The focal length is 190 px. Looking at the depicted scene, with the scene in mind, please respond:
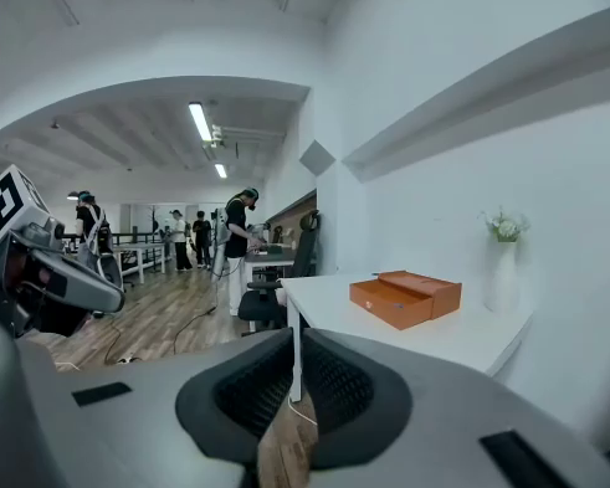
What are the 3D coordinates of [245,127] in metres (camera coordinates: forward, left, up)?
(3.466, 1.253, 2.483)

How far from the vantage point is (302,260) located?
1.52m

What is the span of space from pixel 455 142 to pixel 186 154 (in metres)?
6.15

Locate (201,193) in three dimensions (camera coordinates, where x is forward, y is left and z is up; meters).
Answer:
(4.974, 3.039, 1.495)

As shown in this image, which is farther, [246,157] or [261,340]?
[246,157]

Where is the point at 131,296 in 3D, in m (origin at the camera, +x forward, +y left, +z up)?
(2.508, 3.039, -0.955)

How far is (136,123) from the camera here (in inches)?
112.78

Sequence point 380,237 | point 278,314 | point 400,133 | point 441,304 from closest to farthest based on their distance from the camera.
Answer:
point 441,304
point 400,133
point 380,237
point 278,314

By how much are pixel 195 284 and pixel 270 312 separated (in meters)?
3.09

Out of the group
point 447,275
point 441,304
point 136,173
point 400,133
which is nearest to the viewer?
point 441,304

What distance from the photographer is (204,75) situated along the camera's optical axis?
1.07 metres

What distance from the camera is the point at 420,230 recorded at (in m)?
0.86

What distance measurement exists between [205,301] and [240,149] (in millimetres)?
3783

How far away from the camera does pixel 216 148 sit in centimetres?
405.4

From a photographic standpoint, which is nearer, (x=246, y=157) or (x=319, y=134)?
(x=319, y=134)

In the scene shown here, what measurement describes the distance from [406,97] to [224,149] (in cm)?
470.0

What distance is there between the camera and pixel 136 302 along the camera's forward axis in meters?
2.31

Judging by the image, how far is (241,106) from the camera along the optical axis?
2.78 metres

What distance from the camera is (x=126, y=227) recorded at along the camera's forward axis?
4.33 m

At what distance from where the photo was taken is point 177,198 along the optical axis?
4.76m

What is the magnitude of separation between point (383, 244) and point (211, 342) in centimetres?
180.1

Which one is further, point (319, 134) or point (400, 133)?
point (319, 134)

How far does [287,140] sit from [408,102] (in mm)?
3205
